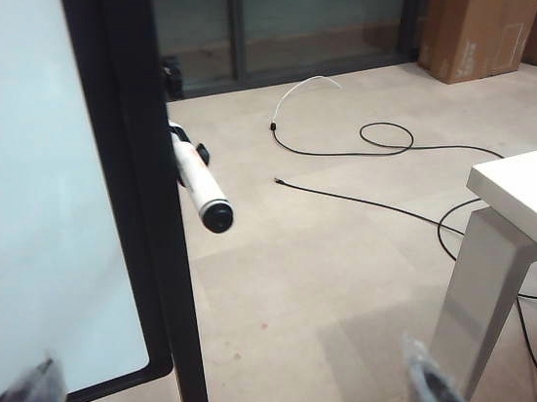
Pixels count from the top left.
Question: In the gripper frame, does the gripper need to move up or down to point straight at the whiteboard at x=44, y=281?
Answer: down

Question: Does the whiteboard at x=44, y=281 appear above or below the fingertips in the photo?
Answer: above

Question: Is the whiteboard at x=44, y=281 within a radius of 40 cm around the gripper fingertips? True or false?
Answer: true

